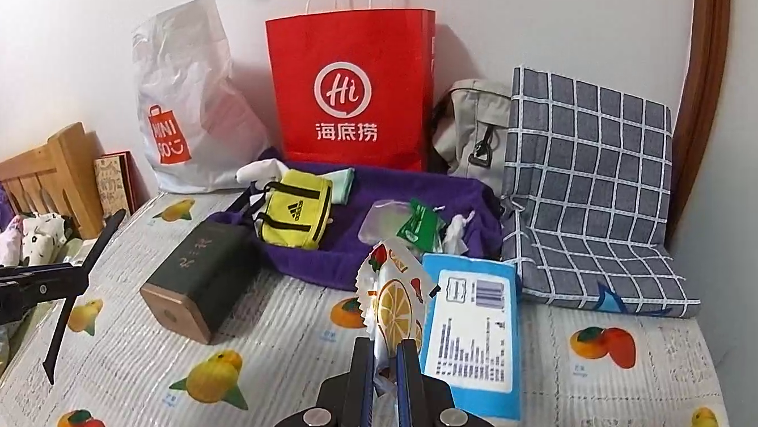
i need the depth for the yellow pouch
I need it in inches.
Estimated at 16.5 inches.

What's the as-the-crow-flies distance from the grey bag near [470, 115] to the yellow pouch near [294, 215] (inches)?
roughly 11.1 inches

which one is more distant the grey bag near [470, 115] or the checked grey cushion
That's the grey bag.

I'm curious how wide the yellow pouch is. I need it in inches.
3.2 inches, roughly.

